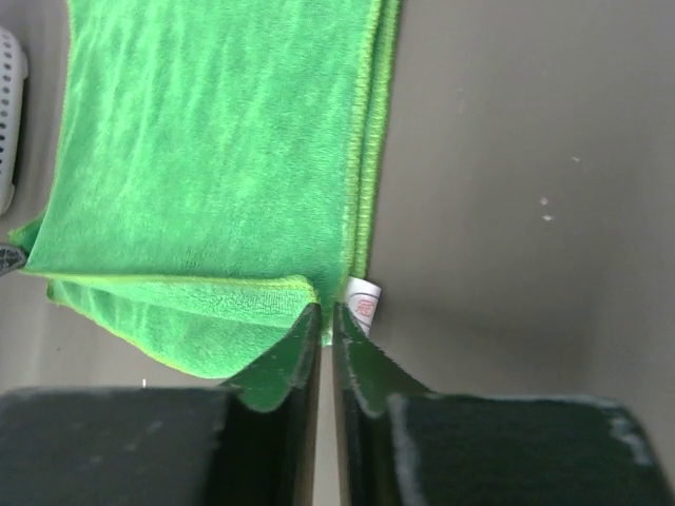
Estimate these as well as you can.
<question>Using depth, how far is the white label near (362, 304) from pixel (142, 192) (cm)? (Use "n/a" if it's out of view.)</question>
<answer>17.0 cm</answer>
